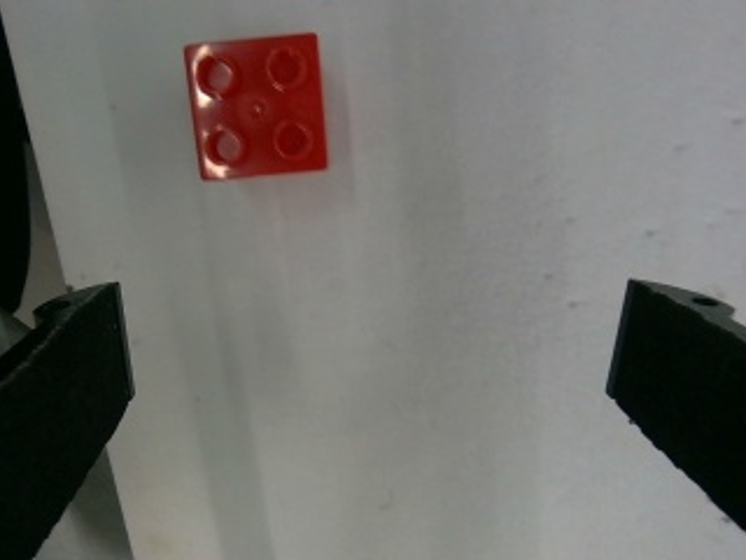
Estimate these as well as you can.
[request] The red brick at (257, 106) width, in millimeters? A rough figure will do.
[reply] 31 mm
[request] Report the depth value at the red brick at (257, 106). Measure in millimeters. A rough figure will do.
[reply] 118 mm
